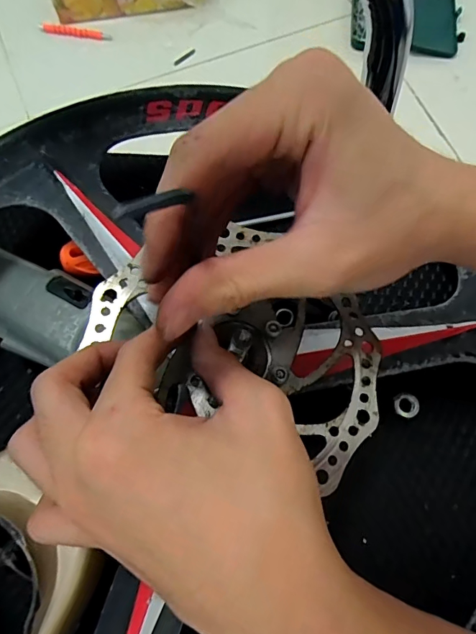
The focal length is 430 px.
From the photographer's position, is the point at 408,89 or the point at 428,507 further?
the point at 408,89

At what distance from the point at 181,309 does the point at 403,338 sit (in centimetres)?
18.0

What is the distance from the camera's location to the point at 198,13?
0.978m

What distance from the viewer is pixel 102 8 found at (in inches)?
38.54

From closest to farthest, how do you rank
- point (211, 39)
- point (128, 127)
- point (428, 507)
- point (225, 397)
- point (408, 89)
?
point (225, 397) → point (428, 507) → point (128, 127) → point (408, 89) → point (211, 39)

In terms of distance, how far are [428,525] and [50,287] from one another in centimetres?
28.6

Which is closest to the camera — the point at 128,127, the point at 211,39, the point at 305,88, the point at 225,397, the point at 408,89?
the point at 305,88

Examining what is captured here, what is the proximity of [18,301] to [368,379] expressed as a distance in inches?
9.03

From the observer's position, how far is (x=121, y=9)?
98.4 centimetres

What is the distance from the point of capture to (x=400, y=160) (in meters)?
0.144

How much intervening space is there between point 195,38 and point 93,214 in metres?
0.956

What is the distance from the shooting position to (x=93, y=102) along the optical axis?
11.55 inches

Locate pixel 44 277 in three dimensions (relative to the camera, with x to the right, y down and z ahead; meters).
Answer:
(-0.132, -0.027, 0.294)

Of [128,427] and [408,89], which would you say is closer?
[128,427]

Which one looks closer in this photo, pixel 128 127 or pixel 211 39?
pixel 128 127

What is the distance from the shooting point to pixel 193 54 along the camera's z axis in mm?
959

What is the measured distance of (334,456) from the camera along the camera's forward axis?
210 mm

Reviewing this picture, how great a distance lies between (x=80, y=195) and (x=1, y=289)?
0.087 meters

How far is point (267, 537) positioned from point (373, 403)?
0.112 m

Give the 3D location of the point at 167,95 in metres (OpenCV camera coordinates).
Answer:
(-0.050, -0.157, 0.304)

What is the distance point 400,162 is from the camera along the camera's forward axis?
0.144m

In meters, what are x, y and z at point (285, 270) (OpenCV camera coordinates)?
(0.016, -0.016, 0.145)

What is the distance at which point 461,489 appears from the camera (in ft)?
0.901
